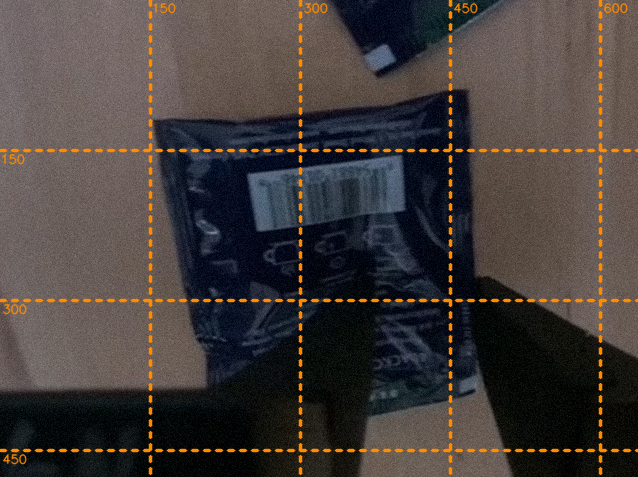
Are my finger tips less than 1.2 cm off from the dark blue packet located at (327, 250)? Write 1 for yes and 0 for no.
0

